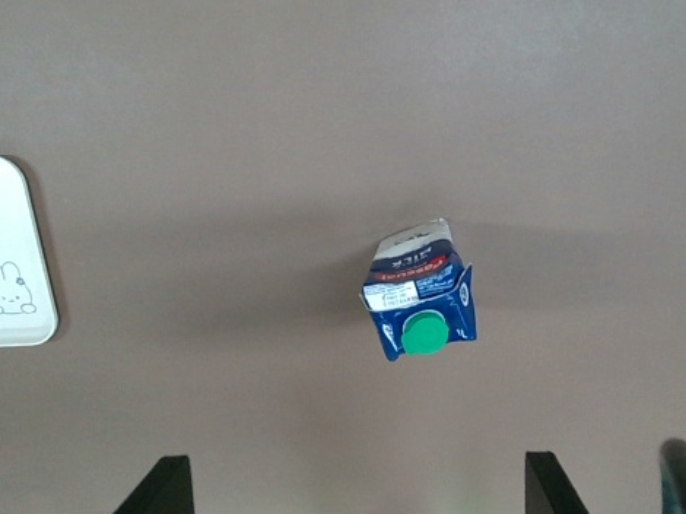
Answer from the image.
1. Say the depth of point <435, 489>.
Around 66.6 cm
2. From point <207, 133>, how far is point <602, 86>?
Around 39.8 cm
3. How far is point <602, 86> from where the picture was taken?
Around 52.2 cm
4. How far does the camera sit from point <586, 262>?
Around 56.8 cm
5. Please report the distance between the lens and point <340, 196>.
Around 59.3 cm
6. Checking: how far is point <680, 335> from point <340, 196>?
Around 39.1 cm
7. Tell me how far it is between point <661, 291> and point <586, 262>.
Around 8.7 cm
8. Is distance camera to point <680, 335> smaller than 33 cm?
No
